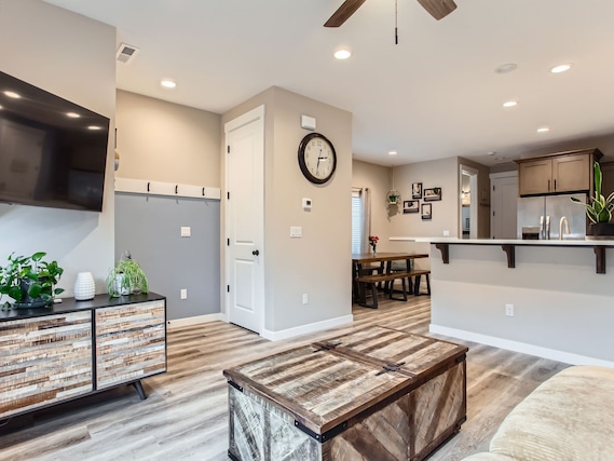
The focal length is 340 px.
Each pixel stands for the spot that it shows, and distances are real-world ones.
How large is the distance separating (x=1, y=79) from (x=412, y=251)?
6848mm

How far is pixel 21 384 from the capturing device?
5.67 ft

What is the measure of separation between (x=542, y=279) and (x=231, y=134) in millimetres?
3539

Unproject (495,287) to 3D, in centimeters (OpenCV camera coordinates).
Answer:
(184, 56, 342)

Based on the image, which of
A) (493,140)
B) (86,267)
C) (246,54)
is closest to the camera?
(86,267)

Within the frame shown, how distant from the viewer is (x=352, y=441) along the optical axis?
1.28 m

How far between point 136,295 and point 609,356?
3671 millimetres

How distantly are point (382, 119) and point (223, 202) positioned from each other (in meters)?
2.36

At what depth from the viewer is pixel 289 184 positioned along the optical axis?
11.9ft

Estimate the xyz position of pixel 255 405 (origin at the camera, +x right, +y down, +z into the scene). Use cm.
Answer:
(-22, 74, 144)

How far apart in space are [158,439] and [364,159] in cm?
605

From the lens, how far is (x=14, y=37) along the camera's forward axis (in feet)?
6.76

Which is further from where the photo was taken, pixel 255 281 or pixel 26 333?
pixel 255 281

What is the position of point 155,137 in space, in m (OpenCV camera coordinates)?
(-1.67, -1.03, 3.73)

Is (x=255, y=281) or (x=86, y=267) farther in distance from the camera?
(x=255, y=281)

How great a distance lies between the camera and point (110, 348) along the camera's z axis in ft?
6.69

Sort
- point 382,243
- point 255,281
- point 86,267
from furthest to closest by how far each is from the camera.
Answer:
point 382,243, point 255,281, point 86,267

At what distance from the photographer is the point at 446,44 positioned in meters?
2.77

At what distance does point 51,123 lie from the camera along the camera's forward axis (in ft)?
6.41

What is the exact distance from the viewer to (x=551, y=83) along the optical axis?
139 inches

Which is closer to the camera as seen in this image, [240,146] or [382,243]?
[240,146]

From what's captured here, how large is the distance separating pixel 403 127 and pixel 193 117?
290 cm

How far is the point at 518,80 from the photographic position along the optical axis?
3.46 metres
